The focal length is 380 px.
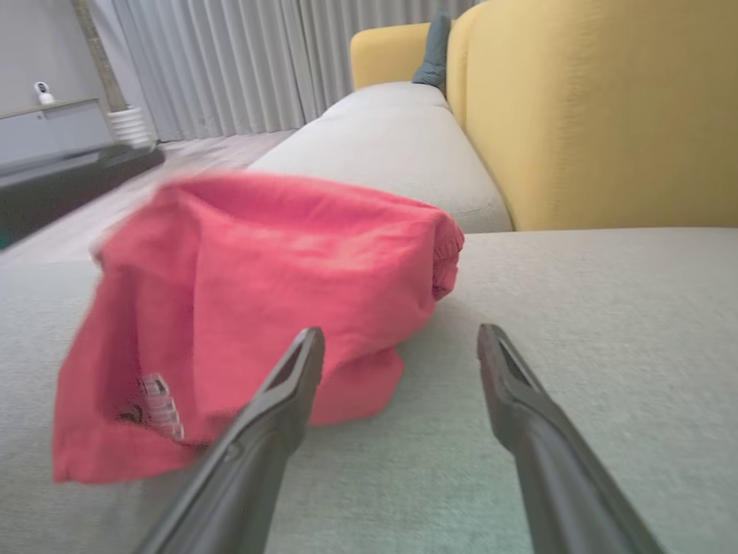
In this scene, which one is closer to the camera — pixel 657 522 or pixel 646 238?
pixel 657 522

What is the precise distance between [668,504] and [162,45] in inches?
172.48

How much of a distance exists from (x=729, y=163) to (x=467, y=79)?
121.0cm

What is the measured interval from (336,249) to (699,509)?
0.614 ft

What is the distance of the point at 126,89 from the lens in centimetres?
341.5

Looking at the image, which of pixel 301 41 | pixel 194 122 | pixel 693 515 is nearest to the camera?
pixel 693 515

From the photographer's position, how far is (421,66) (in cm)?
226.1

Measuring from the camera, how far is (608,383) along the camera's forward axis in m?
0.192

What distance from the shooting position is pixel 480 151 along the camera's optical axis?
973mm

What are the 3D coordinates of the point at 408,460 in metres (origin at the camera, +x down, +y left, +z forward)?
(0.086, -0.018, 0.170)

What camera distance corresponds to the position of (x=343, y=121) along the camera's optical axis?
1225 mm

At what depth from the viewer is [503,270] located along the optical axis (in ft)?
1.014

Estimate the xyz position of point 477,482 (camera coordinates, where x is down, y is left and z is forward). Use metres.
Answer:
(0.090, -0.048, 0.156)

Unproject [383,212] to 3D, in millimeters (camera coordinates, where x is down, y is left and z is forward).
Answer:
(-30, -7, 183)

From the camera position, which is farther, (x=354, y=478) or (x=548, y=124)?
(x=548, y=124)

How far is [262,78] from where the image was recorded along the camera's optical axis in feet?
11.608

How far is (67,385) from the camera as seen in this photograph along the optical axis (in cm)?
15.5

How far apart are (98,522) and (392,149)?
2.509 feet

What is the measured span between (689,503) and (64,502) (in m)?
0.282

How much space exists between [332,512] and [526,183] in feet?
1.727

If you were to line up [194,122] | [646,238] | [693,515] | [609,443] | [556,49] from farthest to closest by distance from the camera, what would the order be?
[194,122], [556,49], [646,238], [609,443], [693,515]

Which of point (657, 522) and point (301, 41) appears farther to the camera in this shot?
point (301, 41)

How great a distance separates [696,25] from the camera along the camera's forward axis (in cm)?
37.1
